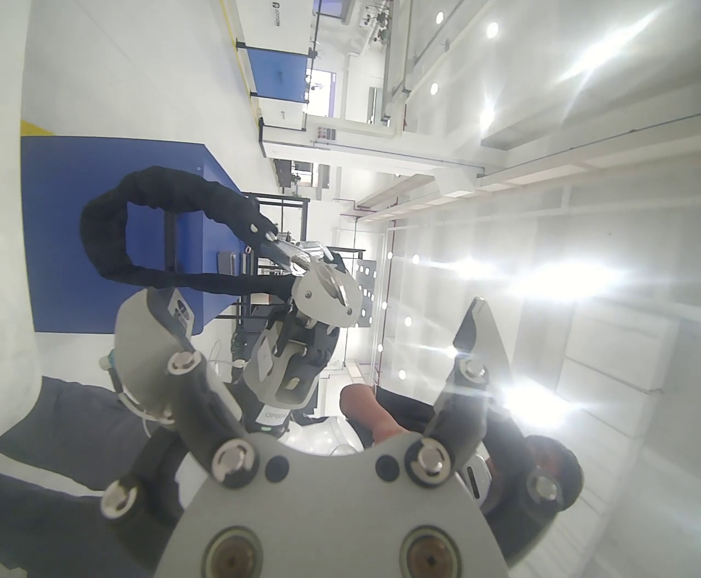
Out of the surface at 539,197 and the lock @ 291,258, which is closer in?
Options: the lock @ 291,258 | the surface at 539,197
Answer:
the lock @ 291,258
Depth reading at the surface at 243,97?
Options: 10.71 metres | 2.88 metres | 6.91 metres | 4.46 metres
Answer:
4.46 metres
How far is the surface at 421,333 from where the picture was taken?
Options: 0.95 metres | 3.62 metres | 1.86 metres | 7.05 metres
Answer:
7.05 metres
